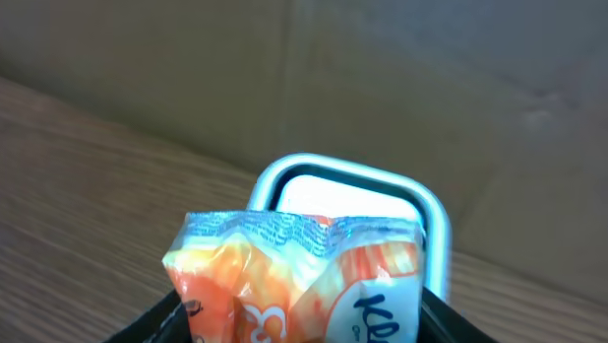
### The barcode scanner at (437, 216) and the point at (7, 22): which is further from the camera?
the point at (7, 22)

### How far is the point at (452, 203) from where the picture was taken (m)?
approximately 0.231 m

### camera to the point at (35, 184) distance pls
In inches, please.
approximately 9.3 in

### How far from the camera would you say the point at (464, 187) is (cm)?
approximately 21.9 cm

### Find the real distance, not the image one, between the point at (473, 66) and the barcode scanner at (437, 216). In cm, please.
approximately 8.8 cm

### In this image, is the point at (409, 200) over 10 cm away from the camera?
yes

